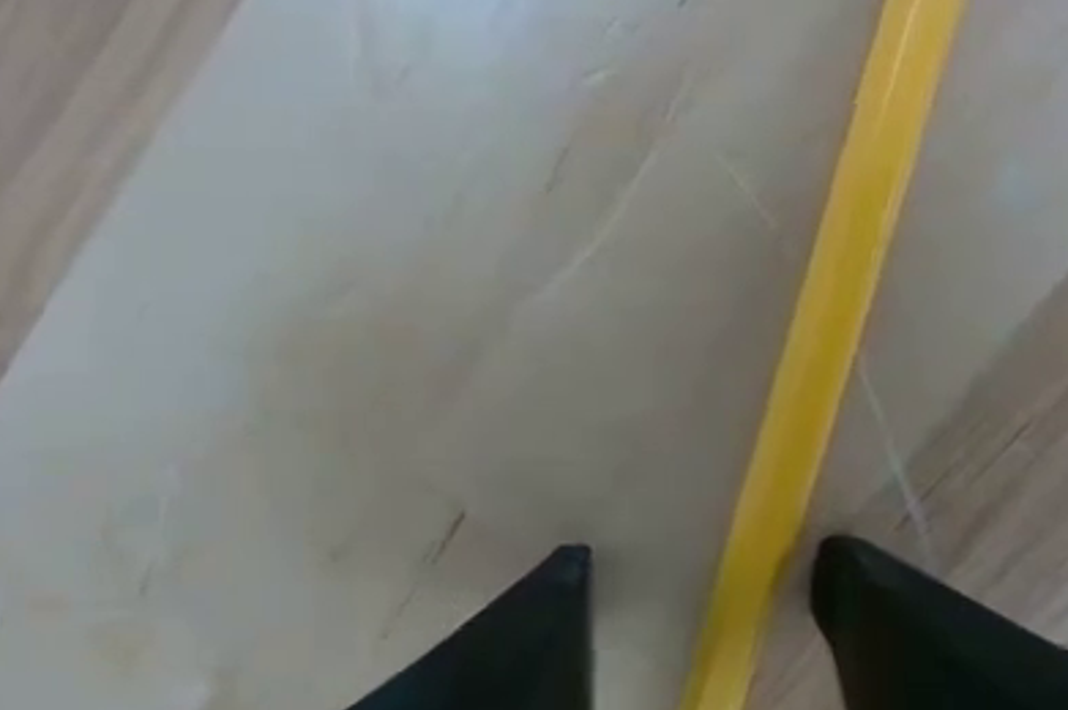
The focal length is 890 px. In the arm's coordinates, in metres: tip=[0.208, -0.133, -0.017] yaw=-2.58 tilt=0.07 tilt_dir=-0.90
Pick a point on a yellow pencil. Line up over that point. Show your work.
Yellow pencil: at (818, 380)
Spot straight below the gripper: (710, 583)
Error right in the image: about 0.012 m
Error up in the image: about 0.026 m
Image right, in the arm's axes = (cos(yaw), sin(yaw)) = (cos(-2.58), sin(-2.58)) = (-0.846, -0.533)
Image up, in the arm's axes = (-sin(yaw), cos(yaw)) = (0.533, -0.846)
Move = error right * image right + error up * image up = 0.012 * (-0.846, -0.533) + 0.026 * (0.533, -0.846) = (0.004, -0.028) m
Goal = tip + move = (0.208, -0.133) + (0.004, -0.028) = (0.212, -0.161) m
Distance to move = sqrt(0.004^2 + (-0.028)^2) = 0.028 m
Lined up before the move (within 0.02 m)? 0.028 >= 0.02, so no
